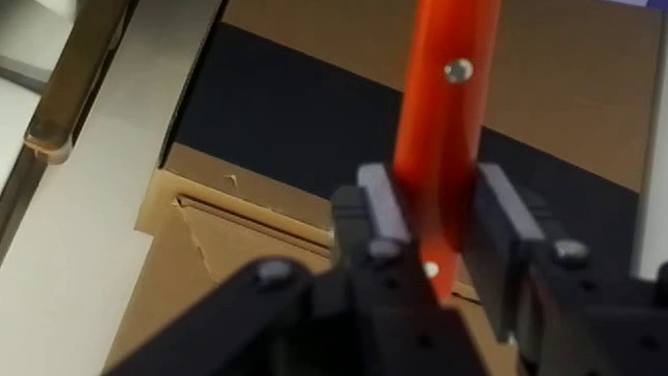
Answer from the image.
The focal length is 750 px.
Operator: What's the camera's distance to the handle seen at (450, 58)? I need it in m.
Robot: 0.143 m
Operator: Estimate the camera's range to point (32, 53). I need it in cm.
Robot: 100.9 cm
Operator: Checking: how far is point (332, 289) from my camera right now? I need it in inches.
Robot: 4.9 in
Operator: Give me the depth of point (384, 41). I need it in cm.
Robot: 85.1 cm
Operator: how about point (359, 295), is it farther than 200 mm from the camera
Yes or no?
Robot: no
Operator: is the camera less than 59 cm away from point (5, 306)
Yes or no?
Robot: no
